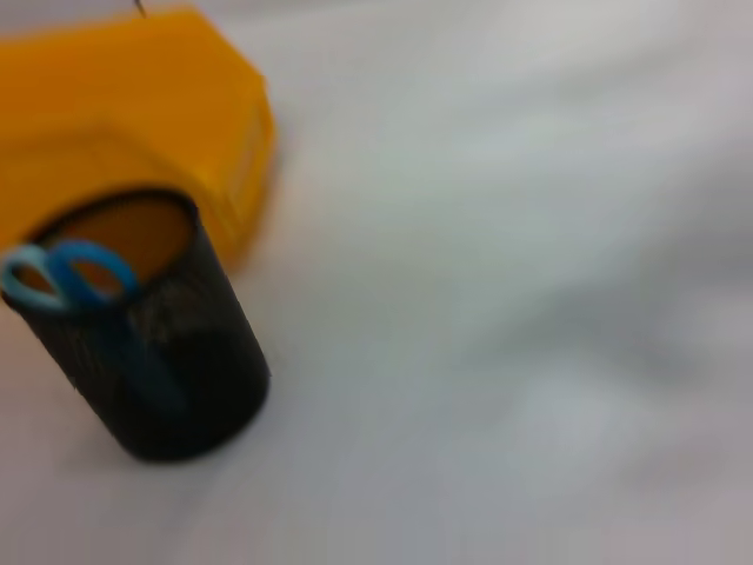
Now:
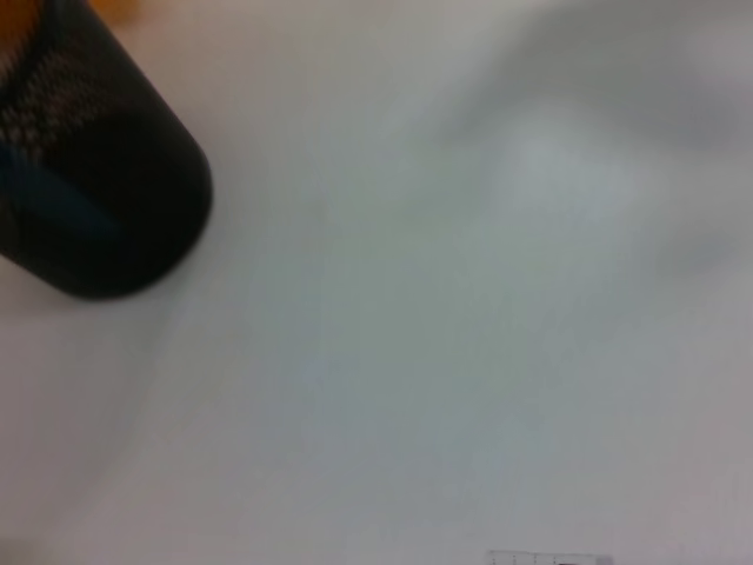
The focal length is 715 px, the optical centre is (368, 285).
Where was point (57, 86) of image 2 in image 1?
[178, 275]
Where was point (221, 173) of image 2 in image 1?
[276, 373]
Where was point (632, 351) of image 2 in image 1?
[595, 545]
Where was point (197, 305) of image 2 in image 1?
[235, 472]
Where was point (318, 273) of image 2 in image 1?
[339, 456]
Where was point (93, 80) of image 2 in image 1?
[202, 278]
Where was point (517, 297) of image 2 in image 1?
[501, 490]
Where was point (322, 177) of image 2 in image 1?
[355, 382]
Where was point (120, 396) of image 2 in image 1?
[155, 541]
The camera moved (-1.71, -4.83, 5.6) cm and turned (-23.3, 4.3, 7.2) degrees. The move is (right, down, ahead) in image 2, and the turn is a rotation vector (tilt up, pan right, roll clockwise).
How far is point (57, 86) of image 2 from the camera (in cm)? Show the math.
Same point in image 1: (178, 275)
Lens distortion: small
Corrected for the turn = (178, 275) rotated by (23.3, -4.3, -7.2) degrees = (79, -6)
Parallax in y = -6 - 86 = -92 px
Pixels from centre = -6 - 285 = -291 px
Depth = (focal length × move down - pixels from centre × move ahead) / parallax = (715 × (-4.83) - (-291) × 5.6) / (-92) = (-3453.45 - (-1629.6)) / (-92) = -1823.85 / (-92) = 19.8 cm
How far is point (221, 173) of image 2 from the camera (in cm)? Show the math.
Same point in image 1: (276, 373)
Lens distortion: small
Corrected for the turn = (276, 373) rotated by (23.3, -4.3, -7.2) degrees = (210, 91)
Parallax in y = 91 - 173 = -82 px
Pixels from centre = 91 - 285 = -194 px
Depth = (focal length × move down - pixels from centre × move ahead) / parallax = (715 × (-4.83) - (-194) × 5.6) / (-82) = (-3453.45 - (-1086.4)) / (-82) = -2367.05 / (-82) = 28.9 cm
